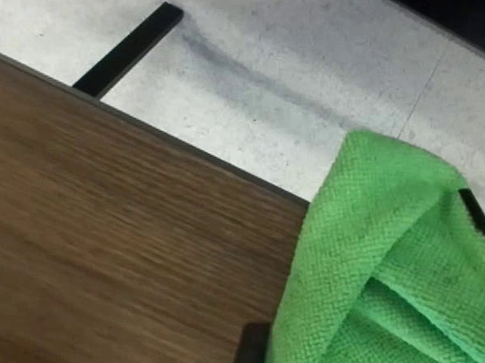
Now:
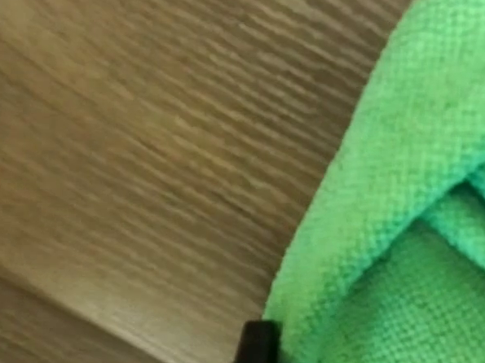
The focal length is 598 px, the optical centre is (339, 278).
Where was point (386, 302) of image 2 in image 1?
out of view
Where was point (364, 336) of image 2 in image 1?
out of view
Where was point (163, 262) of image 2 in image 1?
out of view
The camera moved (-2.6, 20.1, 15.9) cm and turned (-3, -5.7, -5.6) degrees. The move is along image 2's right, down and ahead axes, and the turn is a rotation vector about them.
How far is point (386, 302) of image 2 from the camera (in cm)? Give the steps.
Match in image 1: out of view, so can't triangulate
Depth ~ 14.8 cm
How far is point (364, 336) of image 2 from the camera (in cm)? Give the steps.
Match in image 1: out of view, so can't triangulate
Depth ~ 15.0 cm
